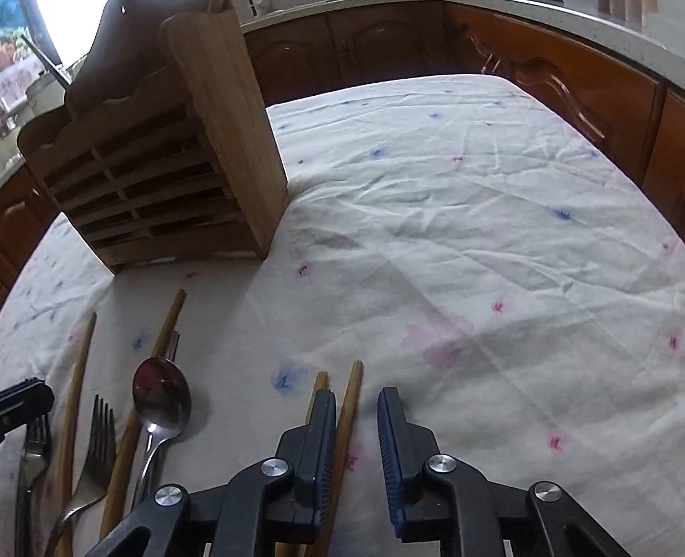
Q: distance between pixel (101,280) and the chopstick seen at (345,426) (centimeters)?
22.2 cm

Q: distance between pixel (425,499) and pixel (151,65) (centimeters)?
18.1 cm

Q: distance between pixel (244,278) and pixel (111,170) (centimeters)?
10.0 cm

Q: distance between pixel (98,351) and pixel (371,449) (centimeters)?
17.4 cm

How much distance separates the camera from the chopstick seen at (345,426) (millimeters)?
117 mm

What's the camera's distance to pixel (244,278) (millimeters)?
183 mm

